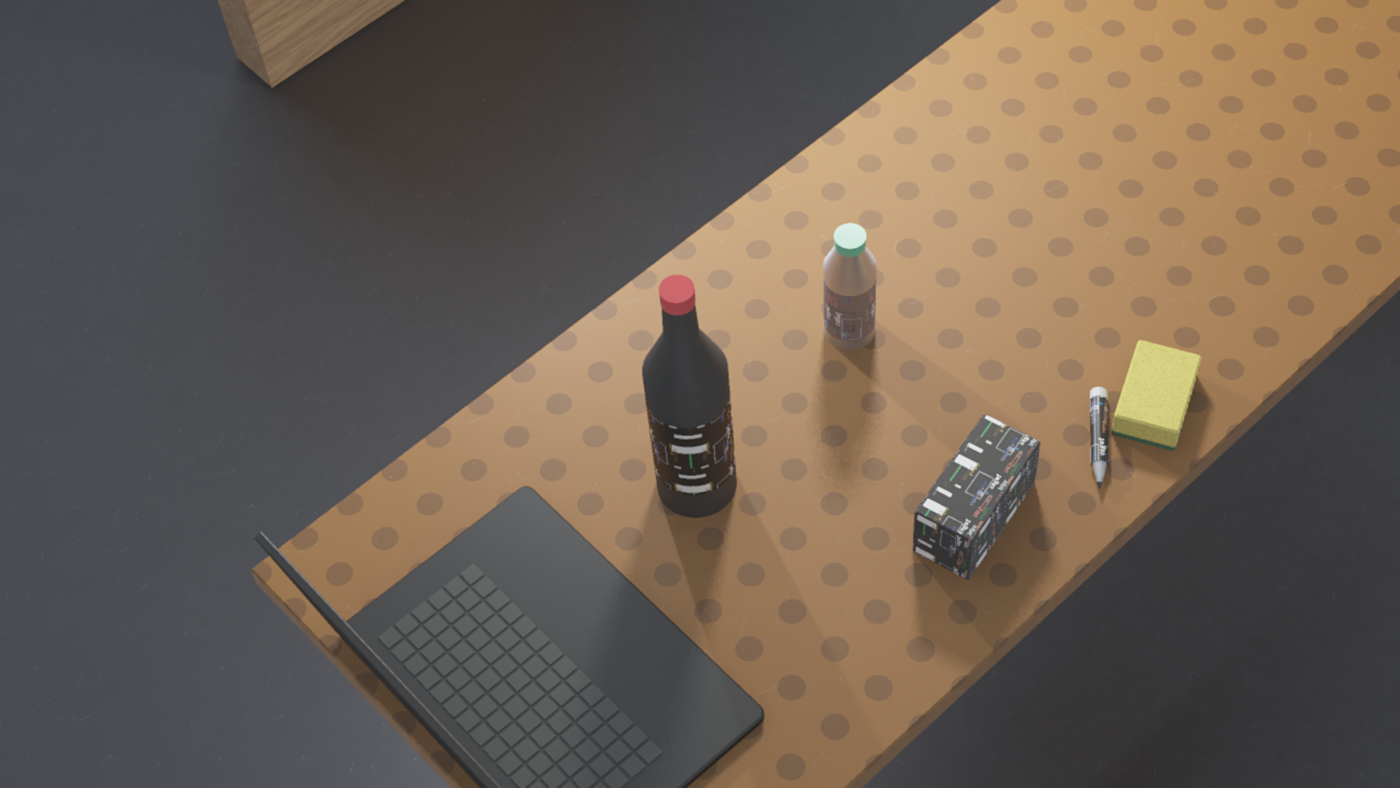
From this vantage point, how far off is the sponge @ (1156, 395), in feet? Answer in a sentence.

I'd say 6.5 feet.

what's the real distance the bottle @ (689, 409) to the sponge @ (1156, 395)
Measure in feet. Answer in a sentence.

It comes to 1.5 feet.

Give me the range from the camera to the box @ (975, 496). Measure in feet. Tell me briefly.

6.2 feet, roughly.

Is the laptop @ (543, 660) less than 10 feet out from the lens?

yes

What's the camera's distance to the bottle @ (689, 409), in feet? Tell me briefly.

6.0 feet, roughly.

